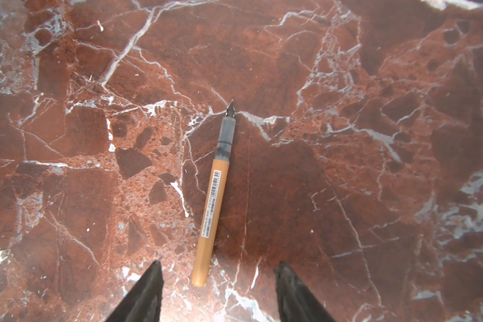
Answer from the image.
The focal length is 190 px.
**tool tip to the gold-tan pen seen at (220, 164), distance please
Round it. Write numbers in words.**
Six centimetres

